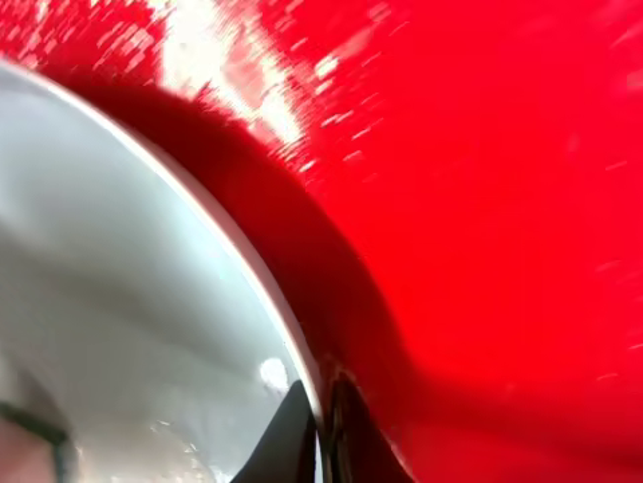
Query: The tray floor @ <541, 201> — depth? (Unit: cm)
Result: The camera is 7.4 centimeters from the tray floor @ <541, 201>.
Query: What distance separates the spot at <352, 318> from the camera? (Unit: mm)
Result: I'd estimate 90 millimeters.
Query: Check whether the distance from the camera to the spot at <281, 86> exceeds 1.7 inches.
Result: yes
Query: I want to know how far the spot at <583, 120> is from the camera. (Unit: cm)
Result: Looks like 6.9 centimeters.
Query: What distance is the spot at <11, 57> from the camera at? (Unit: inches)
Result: About 4.0 inches from the camera.
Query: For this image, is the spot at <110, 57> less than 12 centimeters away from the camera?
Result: yes
